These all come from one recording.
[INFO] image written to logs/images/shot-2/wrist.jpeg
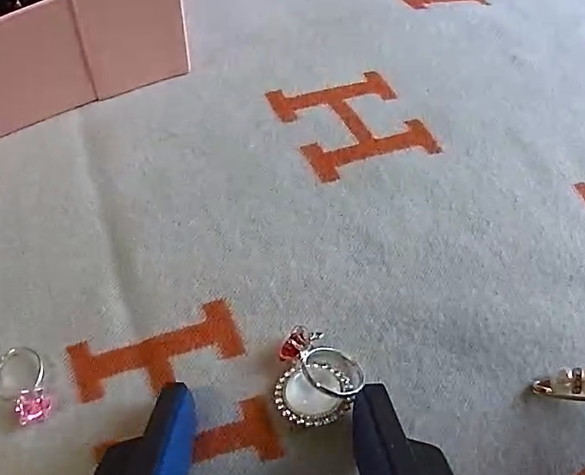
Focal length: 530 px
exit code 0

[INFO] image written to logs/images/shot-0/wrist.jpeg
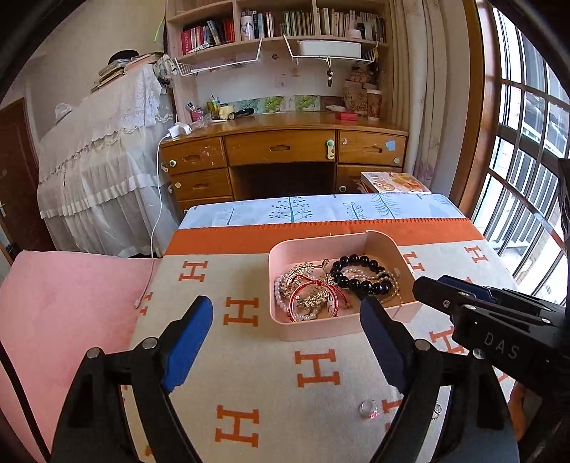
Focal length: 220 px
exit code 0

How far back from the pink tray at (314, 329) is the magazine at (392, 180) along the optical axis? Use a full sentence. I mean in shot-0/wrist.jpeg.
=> The depth gap between the pink tray at (314, 329) and the farther magazine at (392, 180) is 53.3cm.
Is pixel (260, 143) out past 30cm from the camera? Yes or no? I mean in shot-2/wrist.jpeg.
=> No.
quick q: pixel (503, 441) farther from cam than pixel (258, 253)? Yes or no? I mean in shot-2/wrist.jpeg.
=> No.
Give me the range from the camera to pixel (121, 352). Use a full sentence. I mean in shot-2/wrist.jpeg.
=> Pixel (121, 352) appears at a camera distance of 13.2cm.
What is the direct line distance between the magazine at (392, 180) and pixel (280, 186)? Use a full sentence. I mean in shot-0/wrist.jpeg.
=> The estimated distance from pixel (280, 186) to the magazine at (392, 180) is 69.7cm.
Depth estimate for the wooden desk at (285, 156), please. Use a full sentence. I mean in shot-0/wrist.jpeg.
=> The range from the camera to the wooden desk at (285, 156) is 92.3cm.
